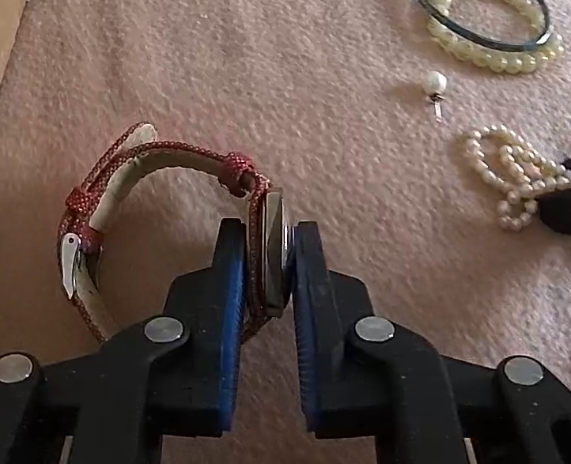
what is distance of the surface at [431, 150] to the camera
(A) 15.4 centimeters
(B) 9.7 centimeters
A
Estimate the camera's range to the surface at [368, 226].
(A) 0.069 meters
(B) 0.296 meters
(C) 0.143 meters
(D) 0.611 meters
C
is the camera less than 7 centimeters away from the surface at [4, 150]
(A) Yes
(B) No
B
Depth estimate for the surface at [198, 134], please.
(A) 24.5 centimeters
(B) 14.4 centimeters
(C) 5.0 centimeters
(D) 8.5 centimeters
B
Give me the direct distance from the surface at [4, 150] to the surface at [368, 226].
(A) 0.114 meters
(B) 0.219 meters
A
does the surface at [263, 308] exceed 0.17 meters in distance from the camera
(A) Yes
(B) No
B
